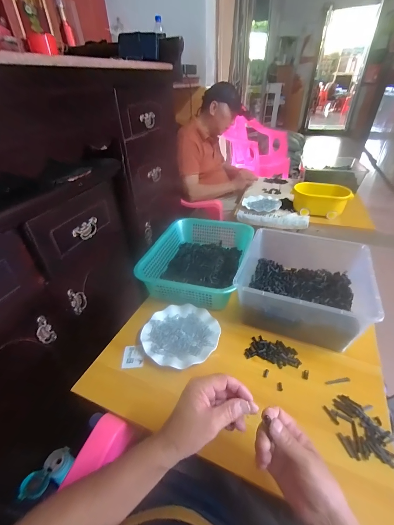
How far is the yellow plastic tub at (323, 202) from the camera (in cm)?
114.4
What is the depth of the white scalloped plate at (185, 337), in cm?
63.0
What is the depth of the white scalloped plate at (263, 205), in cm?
125.3
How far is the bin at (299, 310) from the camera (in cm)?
68.2
